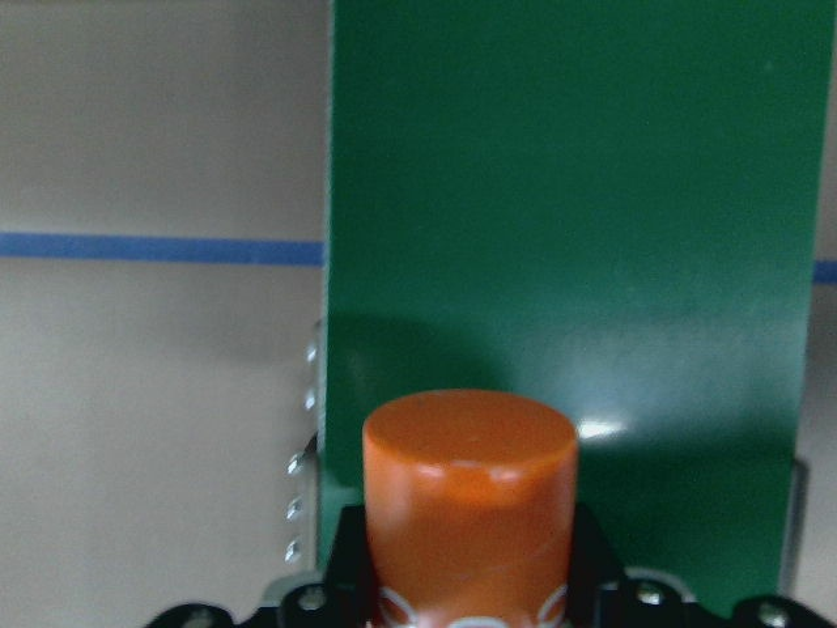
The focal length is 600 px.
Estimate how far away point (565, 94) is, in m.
0.177
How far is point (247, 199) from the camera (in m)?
0.247
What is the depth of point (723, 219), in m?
0.182
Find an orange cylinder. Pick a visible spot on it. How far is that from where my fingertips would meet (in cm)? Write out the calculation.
Where the fingertips would meet: at (468, 533), depth ≈ 16.0 cm
Orange cylinder: at (468, 470), depth ≈ 11.5 cm
Forward = object depth − fingertip depth = 11.5 − 16.0 = -4.5 cm
Right of the fingertips ≈ -0.3 cm
Down from the fingertips ≈ -2.9 cm
Distance = √(forward² + right² + down²) = √((-4.5)² + (-0.3)² + (-2.9)²) = 5.4 cm
